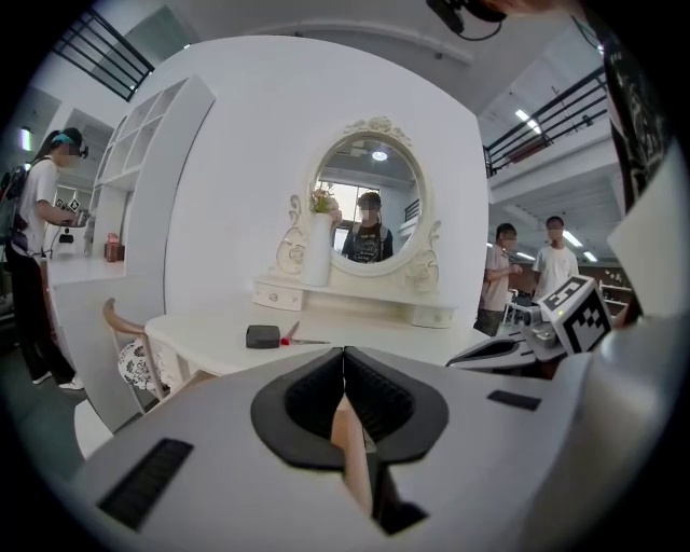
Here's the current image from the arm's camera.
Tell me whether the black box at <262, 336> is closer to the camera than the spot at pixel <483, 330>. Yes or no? Yes.
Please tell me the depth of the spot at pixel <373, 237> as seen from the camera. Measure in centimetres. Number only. 64.9
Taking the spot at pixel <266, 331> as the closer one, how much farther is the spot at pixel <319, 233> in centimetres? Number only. 21.7
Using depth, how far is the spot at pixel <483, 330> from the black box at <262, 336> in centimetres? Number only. 182.1
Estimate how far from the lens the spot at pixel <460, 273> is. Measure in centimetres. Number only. 65.5
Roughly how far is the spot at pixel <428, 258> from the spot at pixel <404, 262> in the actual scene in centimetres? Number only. 10.8
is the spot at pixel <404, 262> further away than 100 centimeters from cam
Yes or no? No.
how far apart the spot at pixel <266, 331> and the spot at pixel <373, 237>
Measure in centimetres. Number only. 51.6
